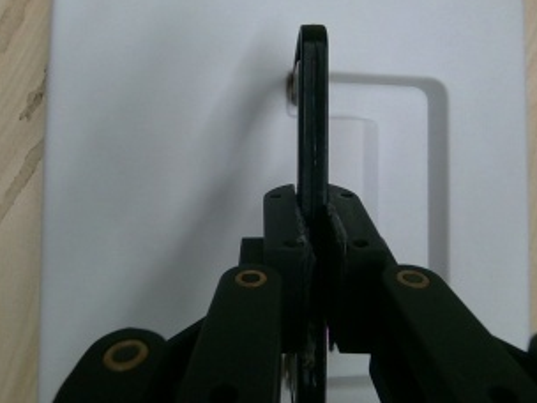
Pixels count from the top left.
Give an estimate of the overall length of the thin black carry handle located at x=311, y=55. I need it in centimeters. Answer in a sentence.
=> The maximum extent of the thin black carry handle located at x=311, y=55 is roughly 4.9 cm.
